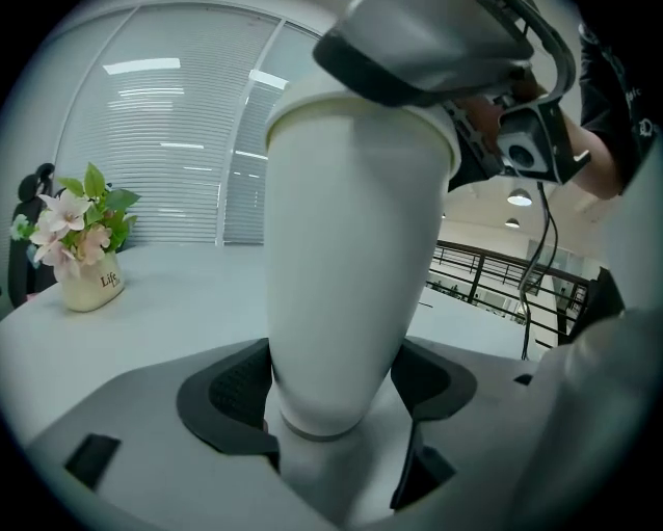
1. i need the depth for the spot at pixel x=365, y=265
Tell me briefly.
Maybe 4.4 cm.
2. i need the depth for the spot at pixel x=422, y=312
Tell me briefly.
Maybe 30.1 cm.
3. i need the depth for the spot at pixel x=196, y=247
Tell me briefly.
Maybe 55.6 cm.
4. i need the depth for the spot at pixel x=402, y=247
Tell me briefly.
Maybe 4.4 cm.
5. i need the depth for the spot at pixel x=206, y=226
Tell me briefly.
Maybe 62.6 cm.
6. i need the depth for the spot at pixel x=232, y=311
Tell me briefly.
Maybe 21.6 cm.
